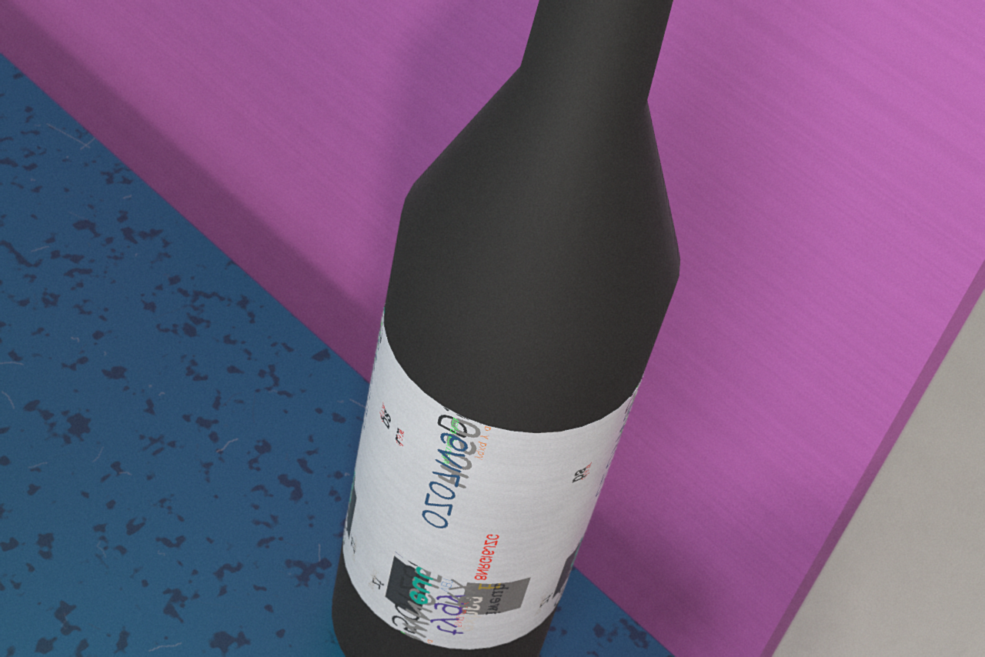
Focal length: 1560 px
point (629,442) distance from lens - 24.7 inches
point (867,476) depth estimate - 21.8 inches
point (547,468)-point (158,28) closer to camera - Point (547,468)
distance from point (547,468) to point (867,476) - 6.7 inches
point (359,545) depth from viewpoint - 19.3 inches
proximity winner point (525,401) vs point (55,367) - Point (525,401)
distance from point (55,367) to point (629,442) - 8.9 inches
